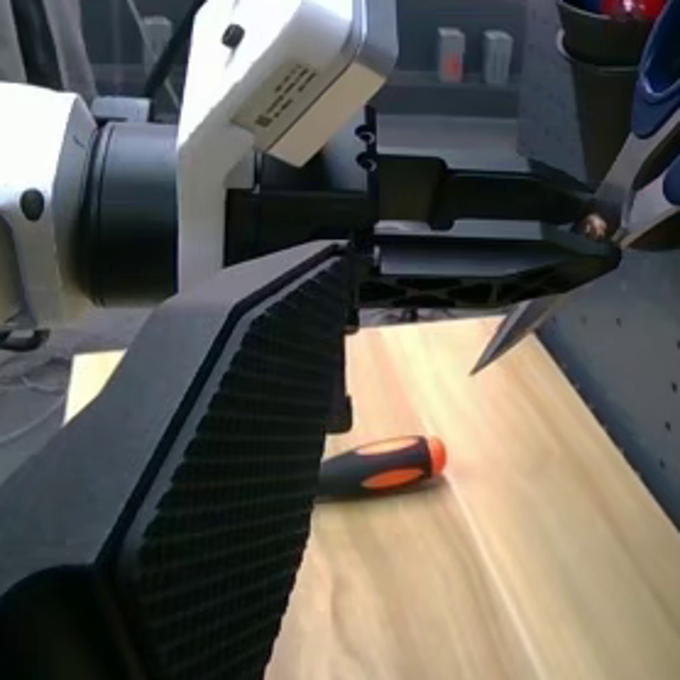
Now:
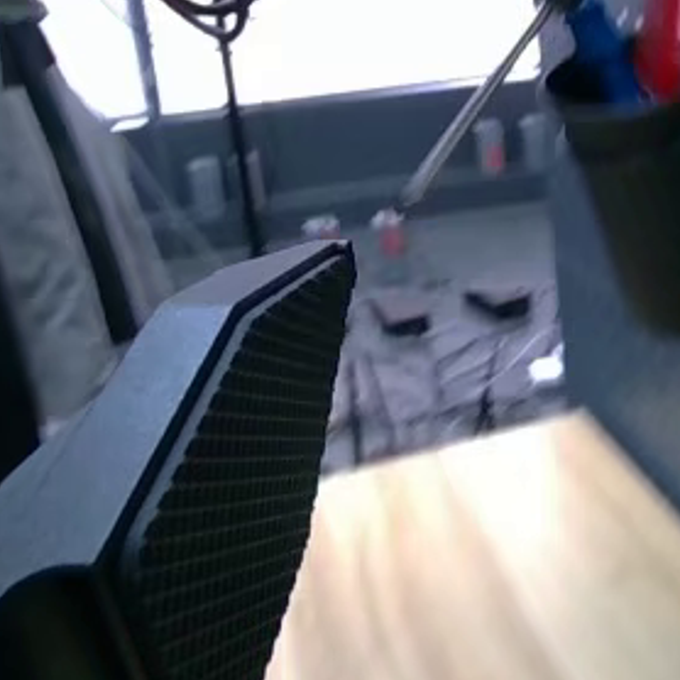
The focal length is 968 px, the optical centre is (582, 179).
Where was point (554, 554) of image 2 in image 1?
[478, 439]
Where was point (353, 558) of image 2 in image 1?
hidden
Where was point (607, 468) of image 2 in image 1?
[538, 369]
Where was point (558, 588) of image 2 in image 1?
[479, 470]
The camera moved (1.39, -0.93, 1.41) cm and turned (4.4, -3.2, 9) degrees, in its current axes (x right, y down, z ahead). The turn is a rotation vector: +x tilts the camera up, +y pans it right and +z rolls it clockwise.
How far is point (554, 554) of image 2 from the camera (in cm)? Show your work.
Same point in image 1: (478, 439)
Lens distortion: small
With the camera's turn undone = (478, 439) rotated by (-4.4, 3.2, -9) degrees = (579, 528)
Shift in y = 528 − 554 = -26 px
Pixels from centre = 528 − 179 = 349 px
Depth = (focal length × move down − pixels from centre × move ahead) / shift = (968 × (-0.93) − 349 × 1.41) / (-26) = (-900.24 − 492.09) / (-26) = -1392.33 / (-26) = 53.6 cm
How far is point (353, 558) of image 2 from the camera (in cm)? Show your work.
Same point in image 1: hidden, so can't triangulate
Depth ≈ 53.4 cm
